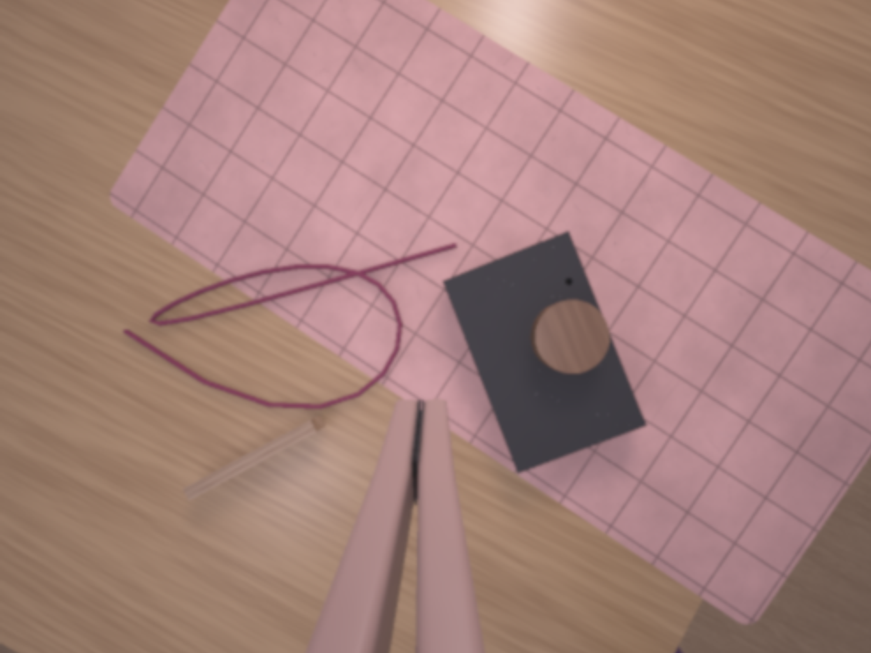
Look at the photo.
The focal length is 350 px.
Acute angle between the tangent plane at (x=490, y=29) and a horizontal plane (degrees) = 1
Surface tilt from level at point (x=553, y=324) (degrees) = 0
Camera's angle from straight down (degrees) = 5
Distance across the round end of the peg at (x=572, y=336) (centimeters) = 4
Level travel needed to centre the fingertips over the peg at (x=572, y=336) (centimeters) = 8
